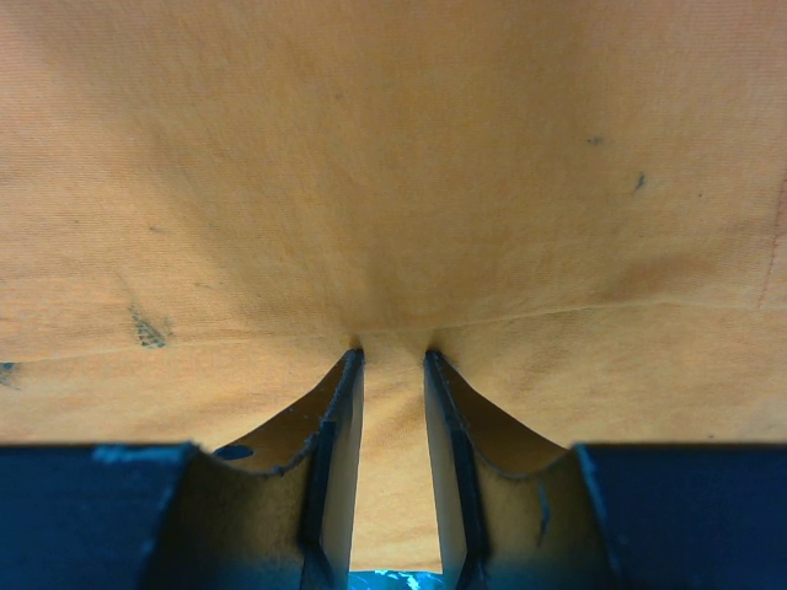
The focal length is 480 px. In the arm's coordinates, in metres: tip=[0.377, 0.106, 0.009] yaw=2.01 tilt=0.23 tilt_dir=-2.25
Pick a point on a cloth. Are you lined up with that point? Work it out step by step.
Cloth: at (531, 187)
Going straight down, the gripper lands at: (392, 362)
Offset right in the picture: about 0.033 m
Offset up in the picture: about 0.061 m
Picture right, in the arm's axes = (cos(yaw), sin(yaw)) = (cos(2.01), sin(2.01)) = (-0.425, 0.905)
Picture up, in the arm's axes = (-sin(yaw), cos(yaw)) = (-0.905, -0.425)
Move = offset right * picture right + offset up * picture up = 0.033 * (-0.425, 0.905) + 0.061 * (-0.905, -0.425) = (-0.069, 0.004) m
New position = tip + move = (0.377, 0.106) + (-0.069, 0.004) = (0.308, 0.110) m
Distance to move = sqrt((-0.069)^2 + 0.004^2) = 0.069 m
Lined up (within 0.02 m)? 0.069 >= 0.02, so no
